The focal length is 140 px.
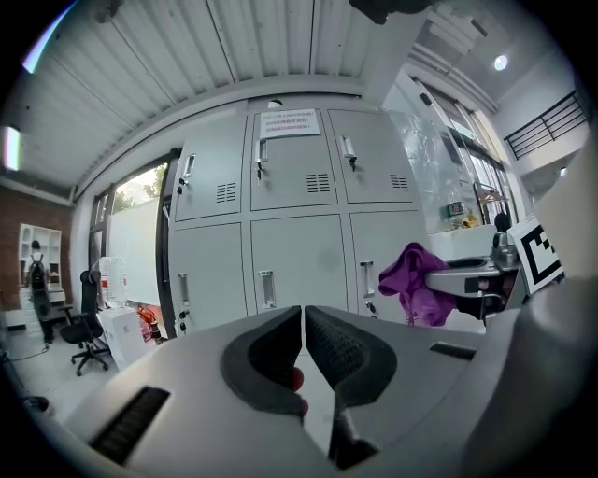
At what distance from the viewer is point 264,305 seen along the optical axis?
1.212 feet

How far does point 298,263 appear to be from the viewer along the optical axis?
1.254 ft

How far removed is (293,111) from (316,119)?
0.097 meters

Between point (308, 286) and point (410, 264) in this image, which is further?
point (308, 286)

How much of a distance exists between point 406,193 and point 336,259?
0.342 m

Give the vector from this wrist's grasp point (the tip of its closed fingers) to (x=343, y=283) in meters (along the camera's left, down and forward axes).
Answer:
(-0.113, 0.072, 0.266)

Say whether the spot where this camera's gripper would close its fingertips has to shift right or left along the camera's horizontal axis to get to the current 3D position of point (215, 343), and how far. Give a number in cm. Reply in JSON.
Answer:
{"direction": "left", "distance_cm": 4.9}

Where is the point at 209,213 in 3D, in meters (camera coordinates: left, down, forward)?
(0.284, -0.080, 0.397)

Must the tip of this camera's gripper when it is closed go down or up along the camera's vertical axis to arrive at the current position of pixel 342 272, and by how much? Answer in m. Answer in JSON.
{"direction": "down", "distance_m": 0.041}

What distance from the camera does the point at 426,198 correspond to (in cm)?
47.0

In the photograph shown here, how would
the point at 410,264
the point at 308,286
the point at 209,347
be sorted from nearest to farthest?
the point at 209,347 → the point at 410,264 → the point at 308,286

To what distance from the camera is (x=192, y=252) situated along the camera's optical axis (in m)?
0.383

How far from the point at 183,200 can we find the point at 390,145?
0.788 metres

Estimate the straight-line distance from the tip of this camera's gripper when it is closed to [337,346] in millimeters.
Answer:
45

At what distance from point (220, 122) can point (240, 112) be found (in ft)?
0.312

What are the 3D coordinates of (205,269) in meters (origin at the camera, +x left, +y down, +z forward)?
(0.289, 0.094, 0.378)

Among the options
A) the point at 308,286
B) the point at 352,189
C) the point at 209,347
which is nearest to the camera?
the point at 209,347

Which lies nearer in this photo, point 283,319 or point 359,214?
point 283,319

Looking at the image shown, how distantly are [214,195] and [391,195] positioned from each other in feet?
1.882

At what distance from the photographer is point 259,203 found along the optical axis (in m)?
0.401

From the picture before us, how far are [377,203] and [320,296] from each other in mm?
327

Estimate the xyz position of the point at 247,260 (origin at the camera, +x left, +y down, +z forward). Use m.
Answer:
(0.150, 0.061, 0.383)

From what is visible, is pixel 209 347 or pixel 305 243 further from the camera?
pixel 305 243

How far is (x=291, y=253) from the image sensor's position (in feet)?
1.264

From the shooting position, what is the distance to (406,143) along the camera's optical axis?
1.639 ft

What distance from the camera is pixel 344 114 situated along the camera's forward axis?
44.5cm

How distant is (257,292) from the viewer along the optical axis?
37.3 cm
